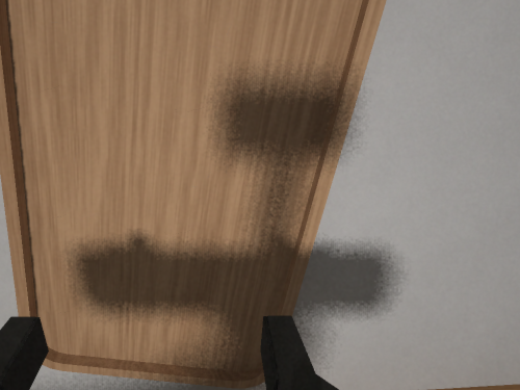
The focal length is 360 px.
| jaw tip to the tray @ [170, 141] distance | 0.092 meters |
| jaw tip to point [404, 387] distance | 0.220 meters |
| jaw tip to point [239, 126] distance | 0.099 meters |
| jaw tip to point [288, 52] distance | 0.122 meters |
